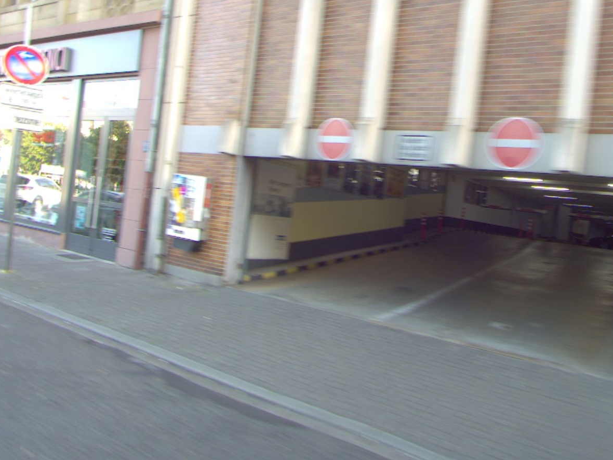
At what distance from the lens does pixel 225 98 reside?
345 inches

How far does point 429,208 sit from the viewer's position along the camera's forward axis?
17.9 metres

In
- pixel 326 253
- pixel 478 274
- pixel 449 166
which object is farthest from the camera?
pixel 326 253

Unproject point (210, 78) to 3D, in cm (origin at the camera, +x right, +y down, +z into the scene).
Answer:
(-163, -250, 903)

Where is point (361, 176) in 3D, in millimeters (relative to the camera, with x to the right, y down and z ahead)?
(1358, -1241, 12414)

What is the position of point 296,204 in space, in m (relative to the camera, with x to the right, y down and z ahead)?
(-0.19, -0.51, 10.59)

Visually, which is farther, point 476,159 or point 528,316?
point 528,316

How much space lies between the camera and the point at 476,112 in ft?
20.3

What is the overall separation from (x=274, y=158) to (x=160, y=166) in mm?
2588

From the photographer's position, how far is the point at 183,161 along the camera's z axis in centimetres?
936

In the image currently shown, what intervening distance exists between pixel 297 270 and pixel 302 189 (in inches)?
64.3

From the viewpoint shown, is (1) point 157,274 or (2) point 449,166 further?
(1) point 157,274

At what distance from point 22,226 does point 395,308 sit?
30.2 ft

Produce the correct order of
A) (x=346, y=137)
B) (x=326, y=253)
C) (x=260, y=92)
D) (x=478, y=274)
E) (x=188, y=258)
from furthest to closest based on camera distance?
(x=326, y=253)
(x=478, y=274)
(x=188, y=258)
(x=260, y=92)
(x=346, y=137)

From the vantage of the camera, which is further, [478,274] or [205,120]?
[478,274]

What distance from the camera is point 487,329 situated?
690cm

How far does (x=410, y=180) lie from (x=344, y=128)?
7483 mm

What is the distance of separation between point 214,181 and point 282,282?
209 cm

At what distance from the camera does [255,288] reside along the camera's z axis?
345 inches

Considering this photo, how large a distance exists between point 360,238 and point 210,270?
16.1 ft

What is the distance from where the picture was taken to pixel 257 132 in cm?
840

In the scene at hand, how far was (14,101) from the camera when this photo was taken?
8410 mm

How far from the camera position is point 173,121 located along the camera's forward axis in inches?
369
